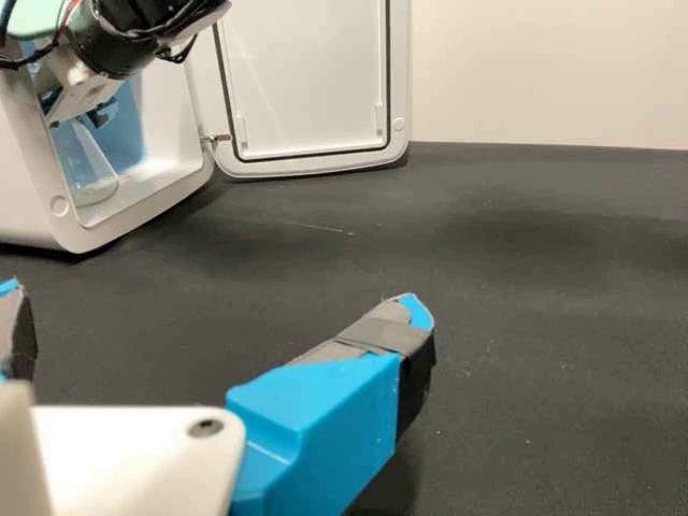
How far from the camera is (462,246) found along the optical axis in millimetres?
449

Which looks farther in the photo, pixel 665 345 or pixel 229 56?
pixel 229 56

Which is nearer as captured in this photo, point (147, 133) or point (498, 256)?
point (498, 256)

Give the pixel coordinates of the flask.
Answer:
[86, 167]

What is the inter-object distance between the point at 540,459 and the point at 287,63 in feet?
1.723

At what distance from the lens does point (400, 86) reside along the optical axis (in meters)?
0.631

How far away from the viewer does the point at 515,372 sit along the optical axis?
11.65 inches

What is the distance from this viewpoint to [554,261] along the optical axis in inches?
16.34

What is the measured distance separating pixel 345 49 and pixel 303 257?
0.306 meters

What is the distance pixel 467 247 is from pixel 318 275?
142mm

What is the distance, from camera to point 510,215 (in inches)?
19.96

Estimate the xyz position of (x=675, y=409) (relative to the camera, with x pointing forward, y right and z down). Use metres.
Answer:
(0.264, 0.181, 0.081)

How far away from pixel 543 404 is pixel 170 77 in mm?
550

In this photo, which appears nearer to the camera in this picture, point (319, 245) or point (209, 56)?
point (319, 245)

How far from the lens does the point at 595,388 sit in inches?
11.07

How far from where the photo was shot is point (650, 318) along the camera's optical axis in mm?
337

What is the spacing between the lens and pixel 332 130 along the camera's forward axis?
0.645 meters

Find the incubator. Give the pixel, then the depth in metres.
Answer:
[140, 183], 0.583 metres

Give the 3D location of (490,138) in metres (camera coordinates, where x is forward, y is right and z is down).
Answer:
(0.742, 0.229, -0.187)
